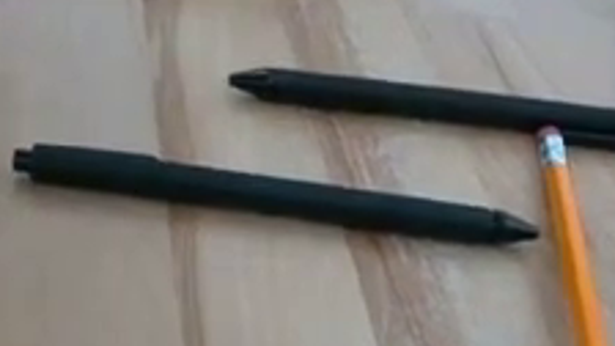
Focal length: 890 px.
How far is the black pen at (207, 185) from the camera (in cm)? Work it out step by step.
True span ≈ 14.2 cm
Edge pixels: (14, 157), (535, 235)
Apparent span = √((535 − 14)² + (235 − 157)²) = 527 px
Depth = focal length × true span / apparent span = 890 × 14.2 / 527 = 24.0 cm
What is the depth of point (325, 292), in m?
0.225
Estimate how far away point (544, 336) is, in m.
0.224
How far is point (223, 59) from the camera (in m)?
0.284
